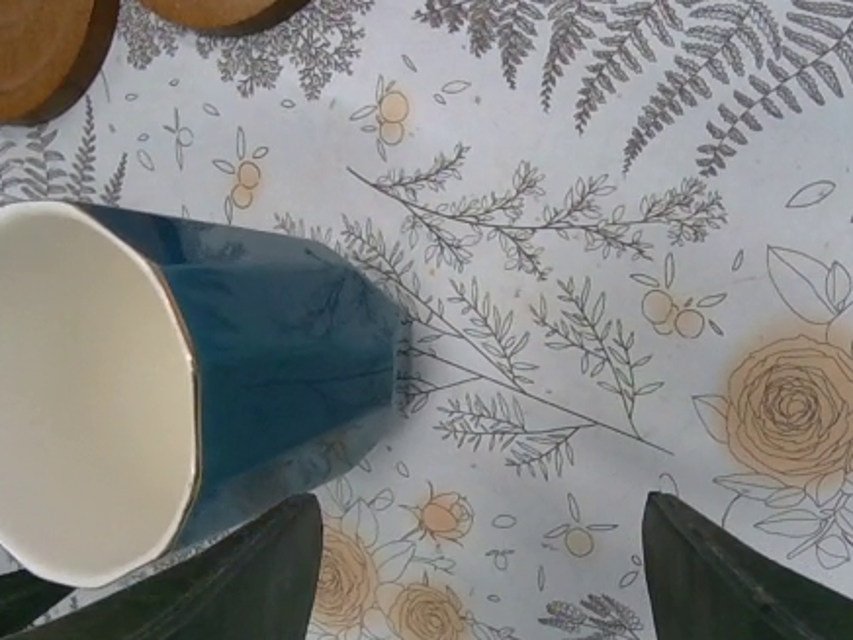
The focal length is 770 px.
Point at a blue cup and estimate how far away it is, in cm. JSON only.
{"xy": [145, 374], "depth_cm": 19.7}
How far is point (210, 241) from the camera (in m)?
0.173
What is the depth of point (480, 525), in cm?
25.5
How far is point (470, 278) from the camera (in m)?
0.243
